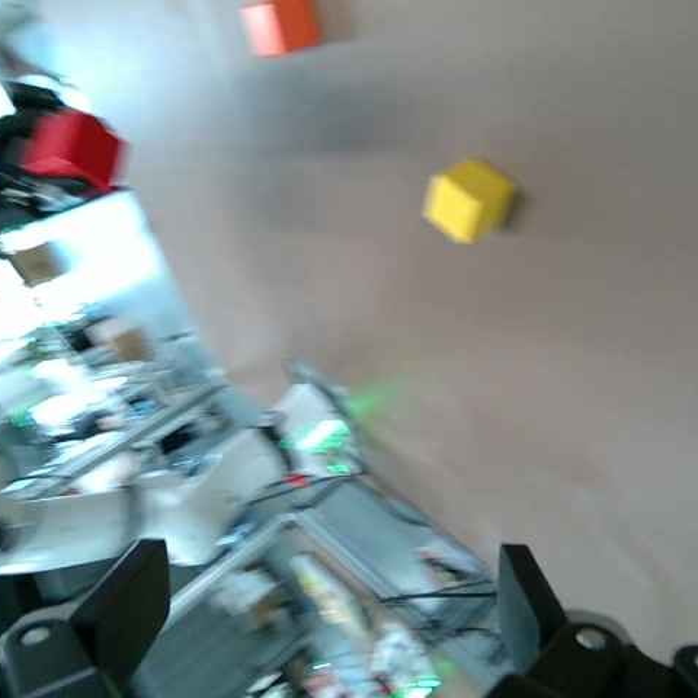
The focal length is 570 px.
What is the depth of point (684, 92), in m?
0.359
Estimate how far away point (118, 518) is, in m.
0.864
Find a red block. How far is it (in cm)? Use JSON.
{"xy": [71, 144], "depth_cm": 44.3}
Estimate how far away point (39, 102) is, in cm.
49.3
